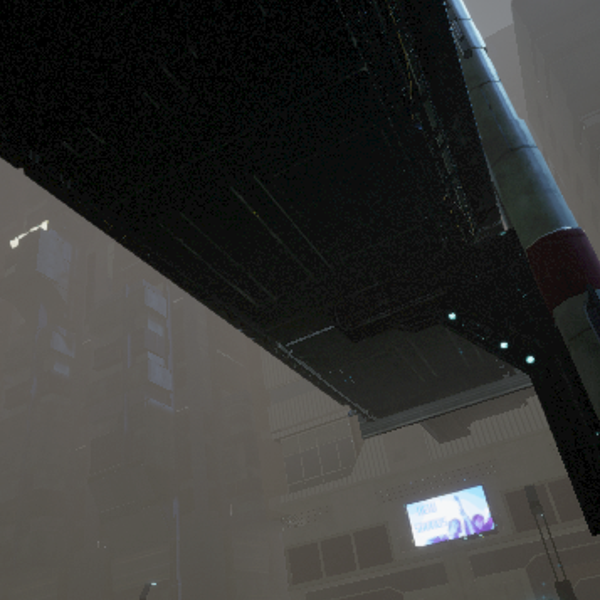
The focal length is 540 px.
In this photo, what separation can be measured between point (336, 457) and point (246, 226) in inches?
1347

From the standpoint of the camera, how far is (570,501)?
30.9m

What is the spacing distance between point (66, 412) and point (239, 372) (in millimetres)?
17197

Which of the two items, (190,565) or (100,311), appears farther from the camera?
(100,311)

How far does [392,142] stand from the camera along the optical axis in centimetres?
739

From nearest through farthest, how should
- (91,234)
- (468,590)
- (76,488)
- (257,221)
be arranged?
(257,221) → (468,590) → (76,488) → (91,234)

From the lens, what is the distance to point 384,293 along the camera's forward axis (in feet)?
32.2

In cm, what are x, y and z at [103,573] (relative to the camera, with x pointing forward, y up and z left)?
(4374, -2316, 1651)

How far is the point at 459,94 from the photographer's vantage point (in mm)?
7890

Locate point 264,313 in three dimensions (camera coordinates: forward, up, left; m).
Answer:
(10.32, -0.30, 0.65)

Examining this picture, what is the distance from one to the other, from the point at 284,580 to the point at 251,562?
21.2ft

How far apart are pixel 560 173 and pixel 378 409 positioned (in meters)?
43.1

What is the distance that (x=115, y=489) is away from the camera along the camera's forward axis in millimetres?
43434

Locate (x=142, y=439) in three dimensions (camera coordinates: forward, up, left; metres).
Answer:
(43.82, -11.63, 12.94)

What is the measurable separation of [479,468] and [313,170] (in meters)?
34.6

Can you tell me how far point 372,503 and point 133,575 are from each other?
69.4ft

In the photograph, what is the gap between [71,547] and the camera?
4700 centimetres

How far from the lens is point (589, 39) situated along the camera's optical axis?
40.7 metres

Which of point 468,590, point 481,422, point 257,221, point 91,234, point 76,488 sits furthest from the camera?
point 91,234

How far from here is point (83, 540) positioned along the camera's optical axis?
46.7 metres

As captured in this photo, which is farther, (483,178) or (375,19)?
(483,178)

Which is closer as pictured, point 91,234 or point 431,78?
point 431,78

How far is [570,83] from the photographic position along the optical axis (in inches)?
1541
